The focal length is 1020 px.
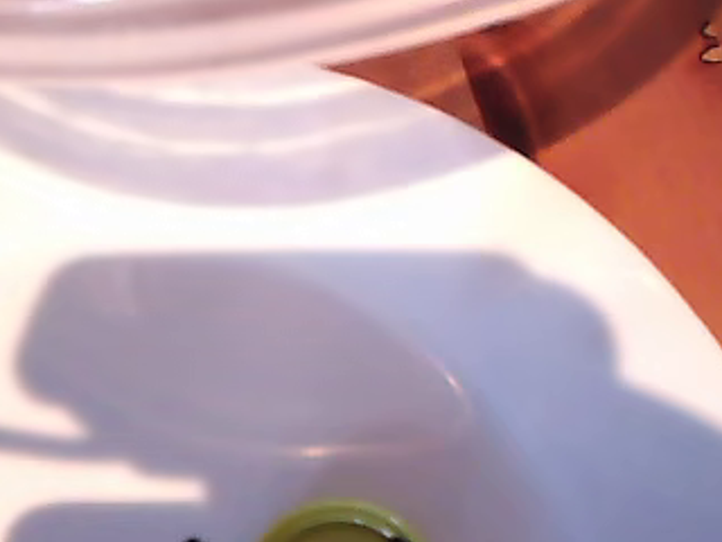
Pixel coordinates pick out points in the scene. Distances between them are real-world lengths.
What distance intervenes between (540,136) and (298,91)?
47 millimetres

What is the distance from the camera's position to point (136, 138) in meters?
0.177

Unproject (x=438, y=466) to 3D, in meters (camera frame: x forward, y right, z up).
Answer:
(0.165, 0.013, -0.032)

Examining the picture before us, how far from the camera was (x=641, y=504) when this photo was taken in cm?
15.9

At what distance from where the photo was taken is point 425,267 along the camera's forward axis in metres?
0.173

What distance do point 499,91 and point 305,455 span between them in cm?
8.0

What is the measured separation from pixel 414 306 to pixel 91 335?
5.5 cm

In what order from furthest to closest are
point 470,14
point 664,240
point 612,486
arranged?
point 664,240 > point 612,486 > point 470,14

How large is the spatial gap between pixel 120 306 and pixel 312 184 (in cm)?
3.9

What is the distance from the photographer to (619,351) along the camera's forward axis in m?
0.165

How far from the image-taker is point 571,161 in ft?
0.637

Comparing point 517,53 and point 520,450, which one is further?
point 517,53

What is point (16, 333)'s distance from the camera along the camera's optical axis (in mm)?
170

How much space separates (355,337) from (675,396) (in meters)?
0.051

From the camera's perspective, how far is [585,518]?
16.0cm

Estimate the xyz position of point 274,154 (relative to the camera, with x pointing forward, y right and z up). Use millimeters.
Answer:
(177, -15, 20)

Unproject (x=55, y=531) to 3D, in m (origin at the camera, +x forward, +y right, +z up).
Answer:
(0.160, -0.049, -0.042)

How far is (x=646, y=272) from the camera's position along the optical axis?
167mm

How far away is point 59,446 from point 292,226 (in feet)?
0.176

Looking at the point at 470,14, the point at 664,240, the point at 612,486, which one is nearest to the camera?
the point at 470,14

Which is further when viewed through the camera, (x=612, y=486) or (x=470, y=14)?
(x=612, y=486)

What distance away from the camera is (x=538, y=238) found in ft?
0.560

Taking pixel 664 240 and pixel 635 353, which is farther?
pixel 664 240
